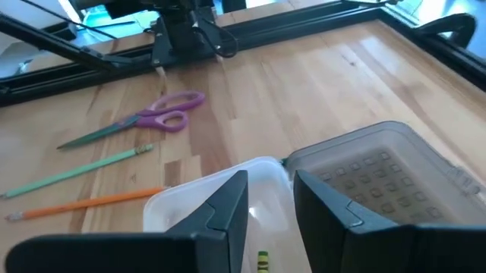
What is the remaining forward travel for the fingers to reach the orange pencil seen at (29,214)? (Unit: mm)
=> 129 mm
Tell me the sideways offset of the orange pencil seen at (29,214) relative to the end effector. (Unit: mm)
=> left by 255 mm
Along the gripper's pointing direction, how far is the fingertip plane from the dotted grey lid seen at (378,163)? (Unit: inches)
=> 5.3 in
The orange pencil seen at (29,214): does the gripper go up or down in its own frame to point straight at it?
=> down
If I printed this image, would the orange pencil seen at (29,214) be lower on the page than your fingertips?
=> yes
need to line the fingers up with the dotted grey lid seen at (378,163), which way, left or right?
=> right
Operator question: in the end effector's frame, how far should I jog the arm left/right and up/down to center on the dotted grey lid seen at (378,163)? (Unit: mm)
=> right by 127 mm / down by 61 mm
